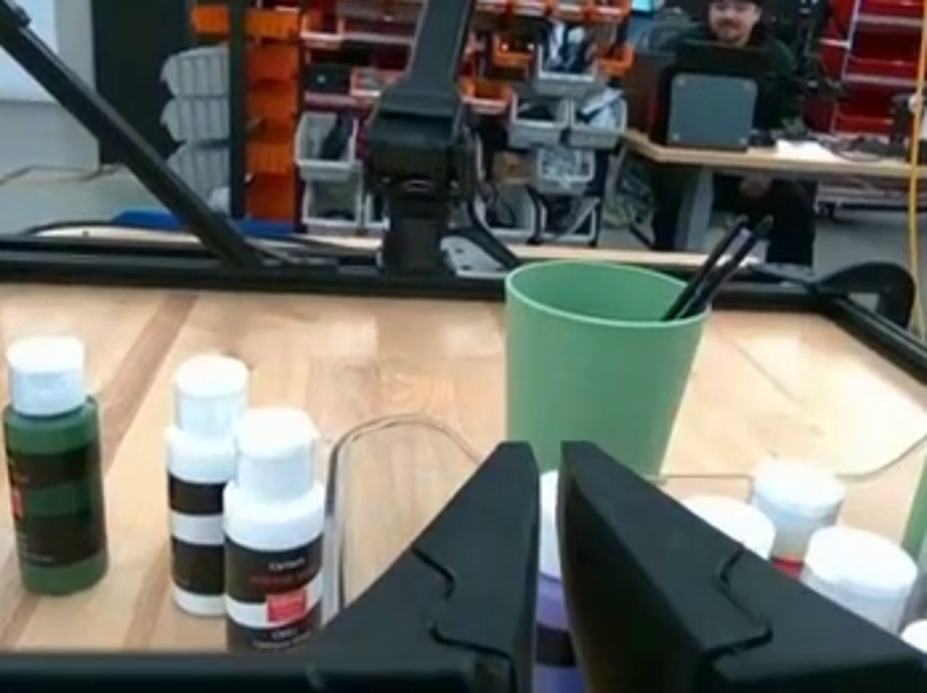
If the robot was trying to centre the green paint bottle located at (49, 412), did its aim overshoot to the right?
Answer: Yes.
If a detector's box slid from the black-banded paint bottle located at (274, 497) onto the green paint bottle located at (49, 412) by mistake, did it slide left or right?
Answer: Left.
